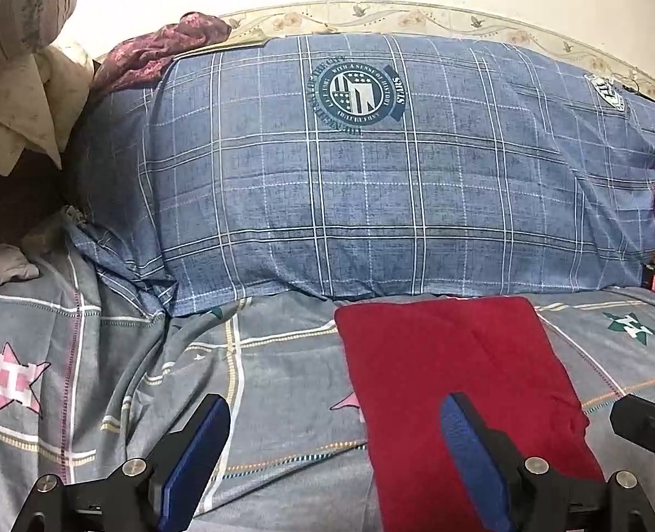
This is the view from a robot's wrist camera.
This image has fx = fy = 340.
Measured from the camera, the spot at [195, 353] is 410 mm away.
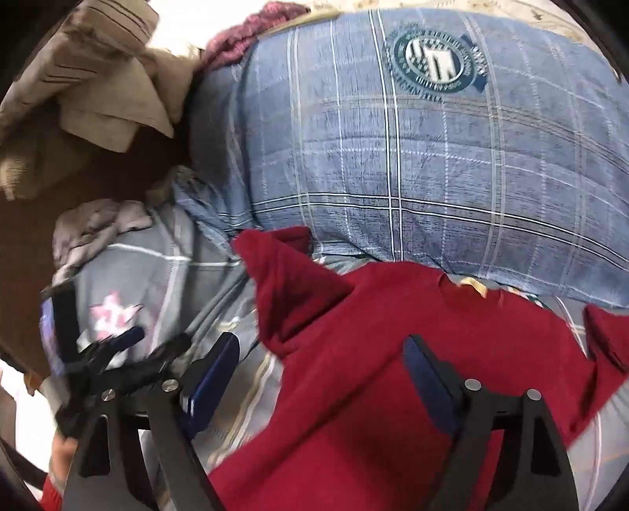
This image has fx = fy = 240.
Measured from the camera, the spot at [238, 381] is 274 mm away.
